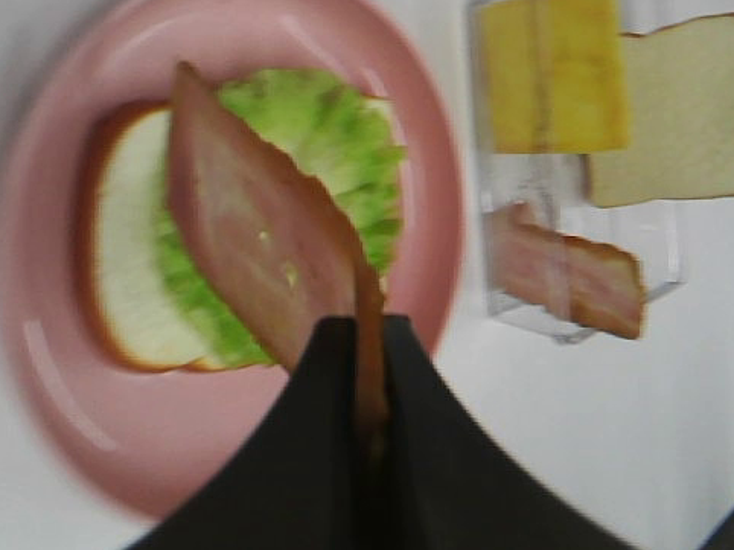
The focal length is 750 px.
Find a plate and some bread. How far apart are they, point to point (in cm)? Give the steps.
Plate: pixel (148, 434), depth ≈ 27.4 cm
Bread: pixel (733, 92), depth ≈ 41.2 cm
Offset in the image plane ≈ 31.3 cm
Depth offset = 41.2 − 27.4 = 13.8 cm
Straight-line distance = √(offset in the image plane² + depth offset²) = √(31.3² + 13.8²) = 34.2 cm
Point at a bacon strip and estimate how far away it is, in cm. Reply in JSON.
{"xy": [584, 281], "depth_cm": 36.4}
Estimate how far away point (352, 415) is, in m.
0.09
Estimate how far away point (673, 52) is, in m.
0.43
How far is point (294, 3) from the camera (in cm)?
30.7
